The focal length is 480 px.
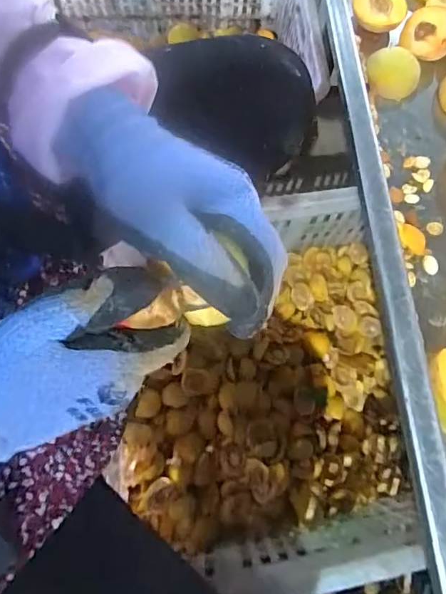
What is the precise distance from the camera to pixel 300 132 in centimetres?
39.6

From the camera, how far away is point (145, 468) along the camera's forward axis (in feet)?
2.108

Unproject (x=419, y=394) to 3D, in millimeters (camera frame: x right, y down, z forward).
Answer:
(132, 53, 352)

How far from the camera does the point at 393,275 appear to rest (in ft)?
1.220

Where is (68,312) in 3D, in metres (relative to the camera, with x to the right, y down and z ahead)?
(-0.076, 0.000, 0.260)

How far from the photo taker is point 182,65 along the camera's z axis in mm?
391

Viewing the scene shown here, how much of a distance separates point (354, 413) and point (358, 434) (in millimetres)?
24

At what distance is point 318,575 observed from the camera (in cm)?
51.5

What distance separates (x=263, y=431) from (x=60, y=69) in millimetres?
492

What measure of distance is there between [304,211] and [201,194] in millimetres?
366

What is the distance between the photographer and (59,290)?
0.266m

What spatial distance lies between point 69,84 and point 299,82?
0.218m

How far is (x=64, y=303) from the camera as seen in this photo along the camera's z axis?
0.854 feet

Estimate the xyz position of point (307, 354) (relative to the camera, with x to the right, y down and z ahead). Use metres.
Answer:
(0.112, 0.054, 0.683)

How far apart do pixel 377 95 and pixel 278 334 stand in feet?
1.134

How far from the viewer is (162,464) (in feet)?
2.107

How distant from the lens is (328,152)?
890 millimetres
